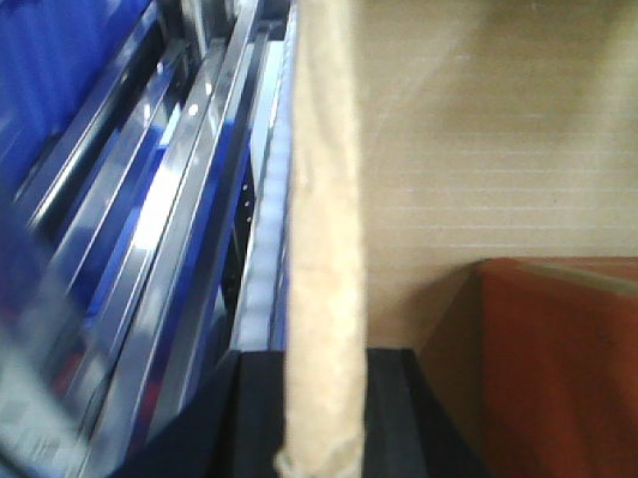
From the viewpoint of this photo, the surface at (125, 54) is 75 centimeters away.
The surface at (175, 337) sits 47 centimeters from the camera.
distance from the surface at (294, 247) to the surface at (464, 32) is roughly 21 centimeters
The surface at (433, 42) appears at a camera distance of 26 centimeters.
